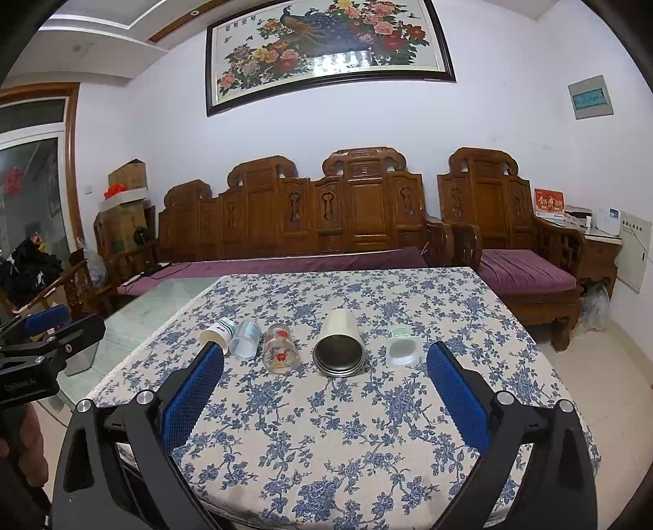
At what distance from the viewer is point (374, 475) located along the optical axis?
0.237 metres

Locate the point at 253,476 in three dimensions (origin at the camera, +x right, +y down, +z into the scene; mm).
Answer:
(-95, 267, 243)

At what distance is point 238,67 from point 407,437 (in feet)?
7.284

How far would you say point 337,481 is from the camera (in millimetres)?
235

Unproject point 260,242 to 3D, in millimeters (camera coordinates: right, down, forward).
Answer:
(-444, -220, 1673)

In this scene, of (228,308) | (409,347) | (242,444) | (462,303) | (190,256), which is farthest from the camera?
(190,256)

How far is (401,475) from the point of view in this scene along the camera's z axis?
22.8cm

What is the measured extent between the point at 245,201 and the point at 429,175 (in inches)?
49.13

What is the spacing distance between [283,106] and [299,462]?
6.021 feet

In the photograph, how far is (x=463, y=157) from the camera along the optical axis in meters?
1.281

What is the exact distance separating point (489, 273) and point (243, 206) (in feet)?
5.134

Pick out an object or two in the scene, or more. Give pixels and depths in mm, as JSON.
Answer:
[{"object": "wooden armchair", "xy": [514, 245], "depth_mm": 1278}]

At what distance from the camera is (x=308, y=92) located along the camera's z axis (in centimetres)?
136.0

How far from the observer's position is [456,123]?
123.9 cm

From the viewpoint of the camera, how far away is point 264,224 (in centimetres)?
164.8

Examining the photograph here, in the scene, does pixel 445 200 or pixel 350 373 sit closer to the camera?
pixel 350 373

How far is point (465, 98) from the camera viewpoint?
1.157 m

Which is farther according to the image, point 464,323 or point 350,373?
point 464,323
